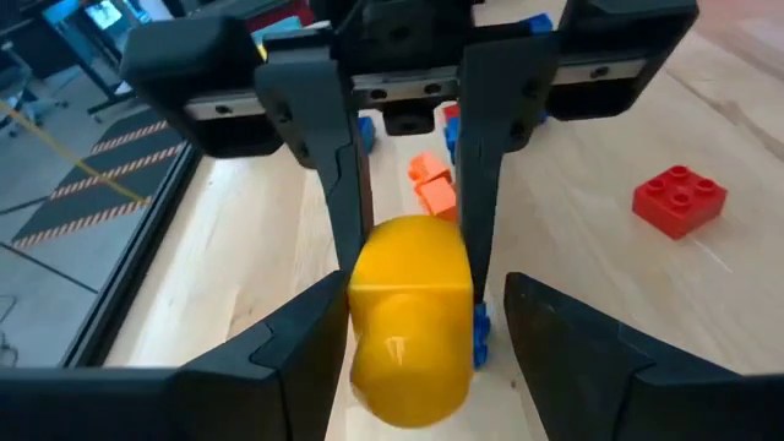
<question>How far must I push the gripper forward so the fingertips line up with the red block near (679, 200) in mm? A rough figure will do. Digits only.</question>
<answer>115</answer>
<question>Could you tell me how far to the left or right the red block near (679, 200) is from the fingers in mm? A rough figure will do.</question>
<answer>148 right</answer>
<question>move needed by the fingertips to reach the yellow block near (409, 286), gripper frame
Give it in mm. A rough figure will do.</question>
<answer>7 left, 10 up, 14 back</answer>
